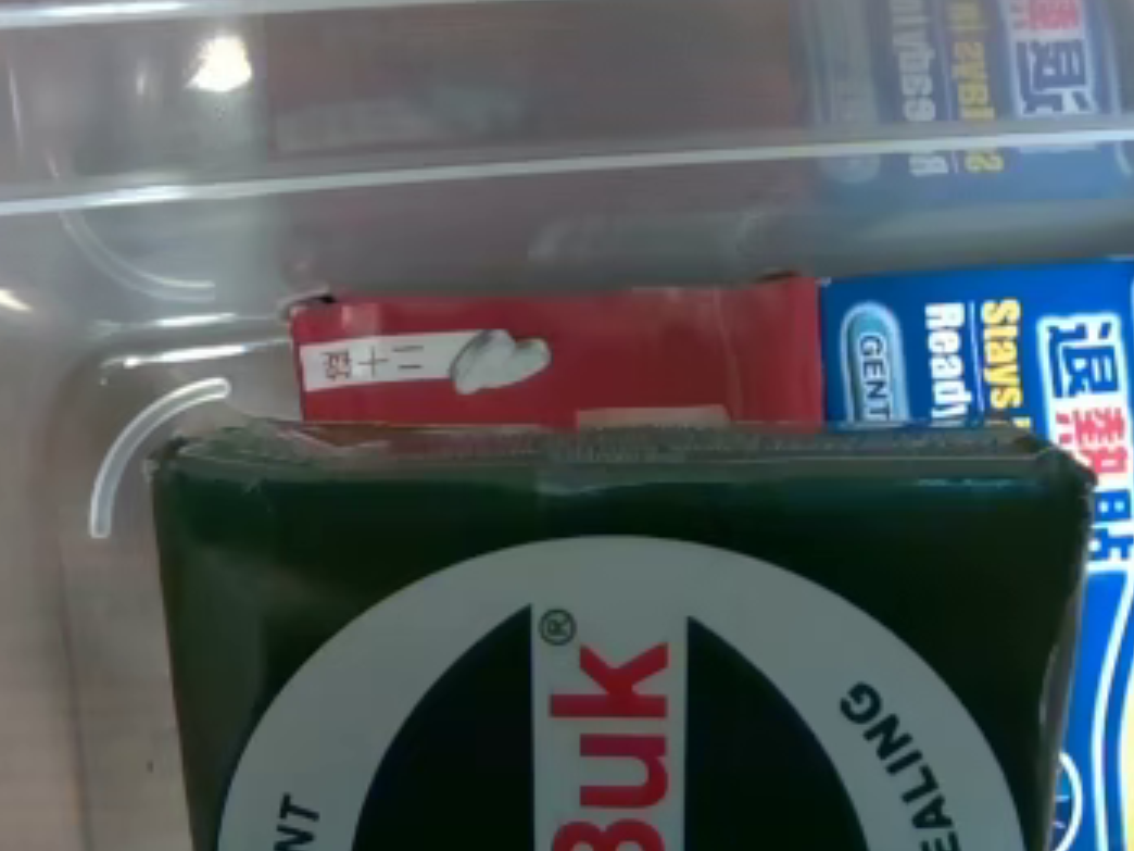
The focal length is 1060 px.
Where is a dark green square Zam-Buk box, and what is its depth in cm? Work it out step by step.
Pixel: (620, 683)
Endpoints: (187, 769), (1050, 769)
Size in pixels = 1050 - 187 = 863 px
Real size ≈ 5.8 cm
Distance = focal length * real size / size in pixels = 1060 * 5.8 / 863 = 7.1 cm
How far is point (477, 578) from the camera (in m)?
0.067
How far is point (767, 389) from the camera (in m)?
0.141
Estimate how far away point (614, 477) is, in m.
0.067
